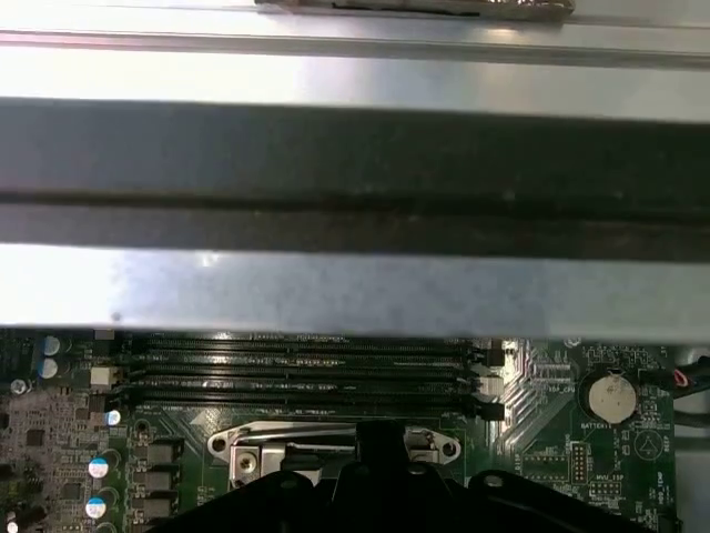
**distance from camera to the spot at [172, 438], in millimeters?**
178 millimeters or so.

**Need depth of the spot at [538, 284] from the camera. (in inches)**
Maybe 1.4 inches.

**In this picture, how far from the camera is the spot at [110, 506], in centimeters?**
I'd estimate 17.3 centimeters.

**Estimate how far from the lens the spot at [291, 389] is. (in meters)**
I'd say 0.180 meters.

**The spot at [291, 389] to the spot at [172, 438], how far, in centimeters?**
The distance is about 5.2 centimeters.

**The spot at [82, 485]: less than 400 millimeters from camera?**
yes

